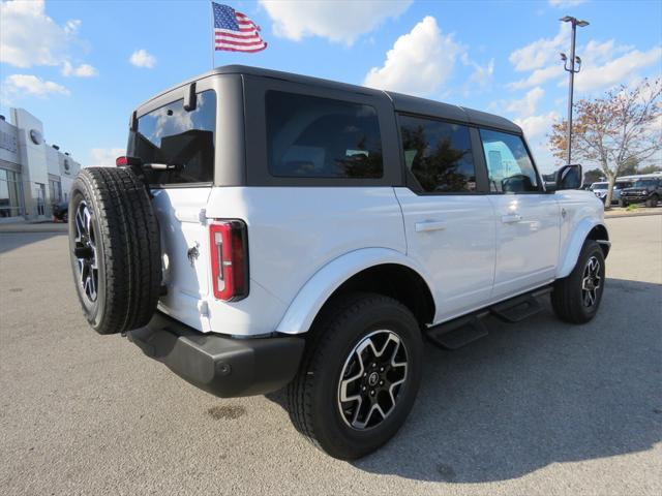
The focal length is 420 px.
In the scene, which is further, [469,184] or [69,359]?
[69,359]

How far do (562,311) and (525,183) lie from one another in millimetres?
1524

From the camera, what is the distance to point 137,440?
2.44 metres

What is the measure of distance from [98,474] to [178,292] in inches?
40.0

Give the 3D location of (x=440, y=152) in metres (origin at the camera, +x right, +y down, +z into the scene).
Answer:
(0.76, -0.67, 2.91)

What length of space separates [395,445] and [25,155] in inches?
1289

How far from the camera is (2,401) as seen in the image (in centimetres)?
289

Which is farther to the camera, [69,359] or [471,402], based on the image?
[69,359]

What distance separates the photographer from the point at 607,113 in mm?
26797

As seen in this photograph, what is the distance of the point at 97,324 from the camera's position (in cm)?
220

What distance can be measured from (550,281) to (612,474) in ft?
7.15

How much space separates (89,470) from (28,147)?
1278 inches

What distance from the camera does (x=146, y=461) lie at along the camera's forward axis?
2.25 m

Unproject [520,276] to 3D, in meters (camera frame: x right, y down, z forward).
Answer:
(1.60, 0.24, 3.51)

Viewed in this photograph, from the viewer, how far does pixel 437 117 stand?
2898 mm

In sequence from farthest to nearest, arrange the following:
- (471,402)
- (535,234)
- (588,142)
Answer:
(588,142) → (535,234) → (471,402)

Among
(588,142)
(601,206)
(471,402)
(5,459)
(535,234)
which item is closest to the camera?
(5,459)

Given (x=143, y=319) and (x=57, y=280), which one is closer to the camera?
(x=143, y=319)

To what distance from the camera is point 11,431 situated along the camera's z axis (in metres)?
2.54

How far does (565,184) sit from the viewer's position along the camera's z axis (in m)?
3.90

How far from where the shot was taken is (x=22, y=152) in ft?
88.6

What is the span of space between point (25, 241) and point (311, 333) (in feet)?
48.7

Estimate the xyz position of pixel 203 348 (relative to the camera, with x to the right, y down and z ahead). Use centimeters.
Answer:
(-59, 47, 194)
